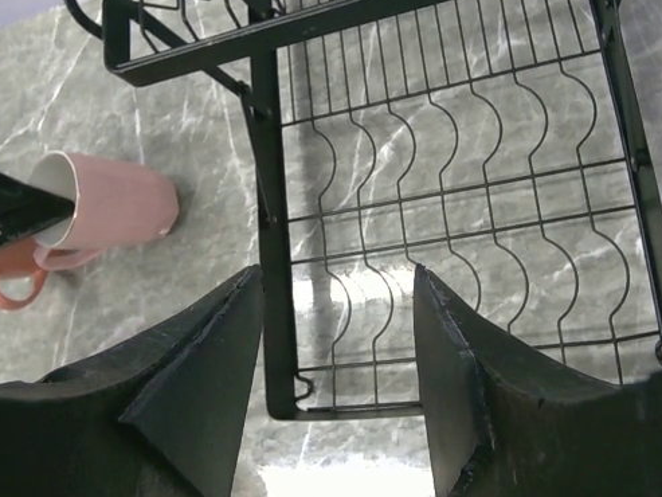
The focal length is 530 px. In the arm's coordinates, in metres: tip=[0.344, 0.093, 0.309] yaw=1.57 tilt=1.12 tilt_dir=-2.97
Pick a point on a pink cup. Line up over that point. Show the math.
Pink cup: at (126, 207)
Spot straight below the gripper: (476, 311)
Gap right in the image: about -0.290 m
Gap up in the image: about 0.091 m
Image right, in the arm's axes = (cos(yaw), sin(yaw)) = (cos(1.57), sin(1.57)) = (0.001, 1.000)
Image up, in the arm's axes = (-sin(yaw), cos(yaw)) = (-1.000, 0.001)
Move = gap right * image right + gap up * image up = -0.290 * (0.001, 1.000) + 0.091 * (-1.000, 0.001) = (-0.091, -0.290) m
Goal = tip + move = (0.344, 0.093) + (-0.091, -0.290) = (0.253, -0.197) m
Length of the move = sqrt((-0.091)^2 + (-0.290)^2) = 0.304 m
Lined up before the move (within 0.02 m)? 0.304 >= 0.02, so no
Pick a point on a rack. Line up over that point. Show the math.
Rack: at (441, 106)
Spot straight below the gripper: (476, 311)
Gap right in the image: about -0.022 m
Gap up in the image: about 0.176 m
Image right, in the arm's axes = (cos(yaw), sin(yaw)) = (cos(1.57), sin(1.57)) = (0.001, 1.000)
Image up, in the arm's axes = (-sin(yaw), cos(yaw)) = (-1.000, 0.001)
Move = gap right * image right + gap up * image up = -0.022 * (0.001, 1.000) + 0.176 * (-1.000, 0.001) = (-0.176, -0.022) m
Goal = tip + move = (0.344, 0.093) + (-0.176, -0.022) = (0.168, 0.071) m
Length of the move = sqrt((-0.176)^2 + (-0.022)^2) = 0.177 m
Lined up before the move (within 0.02 m)? 0.177 >= 0.02, so no
